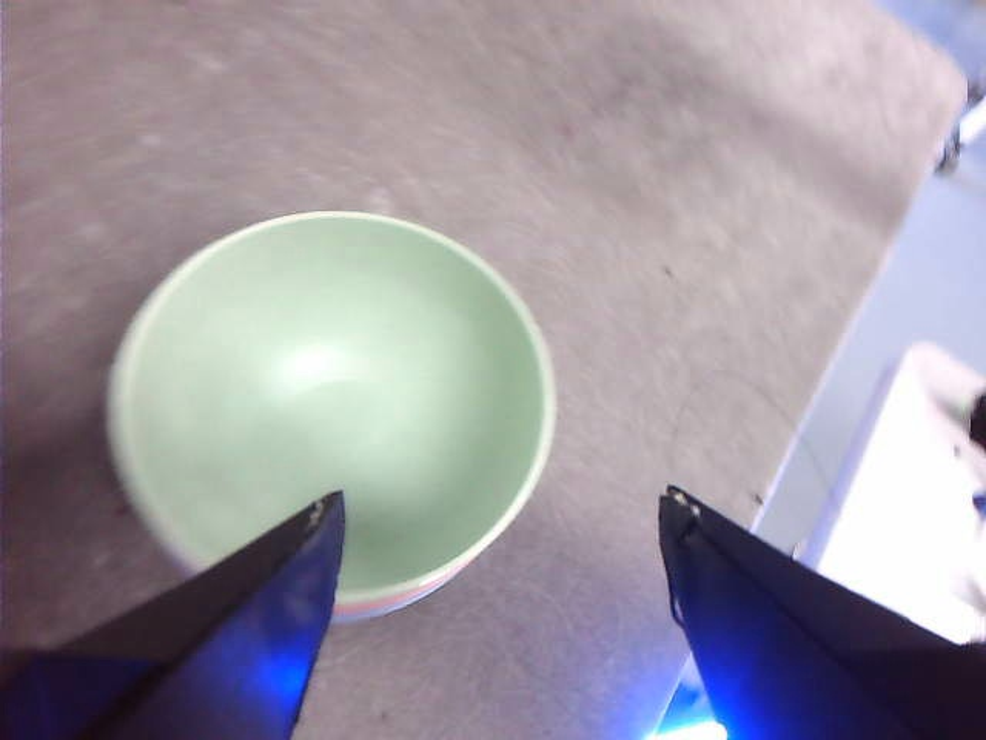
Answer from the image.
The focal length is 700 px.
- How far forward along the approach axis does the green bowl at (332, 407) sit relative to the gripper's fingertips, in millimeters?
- approx. 206 millimeters
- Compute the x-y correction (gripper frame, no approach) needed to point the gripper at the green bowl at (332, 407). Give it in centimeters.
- left: 8.5 centimeters / down: 6.4 centimeters
